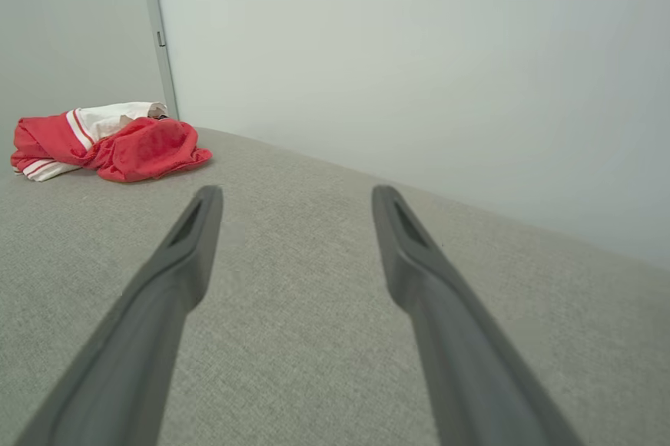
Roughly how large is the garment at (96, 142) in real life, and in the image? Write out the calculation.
True size: about 24.0 cm
Edge pixels: (14, 142), (196, 142)
Size in the image = 196 - 14 = 182 px
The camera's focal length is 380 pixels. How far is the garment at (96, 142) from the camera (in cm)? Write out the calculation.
Distance from the camera = focal length * true size / size in the image = 380 * 24.0 / 182 = 50.1 cm
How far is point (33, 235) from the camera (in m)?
0.36
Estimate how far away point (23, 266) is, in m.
0.32
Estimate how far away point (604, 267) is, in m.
0.31
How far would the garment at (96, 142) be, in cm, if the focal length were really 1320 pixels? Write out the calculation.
Distance from the camera = focal length * true size / size in the image = 1320 * 24.0 / 182 = 174.1 cm
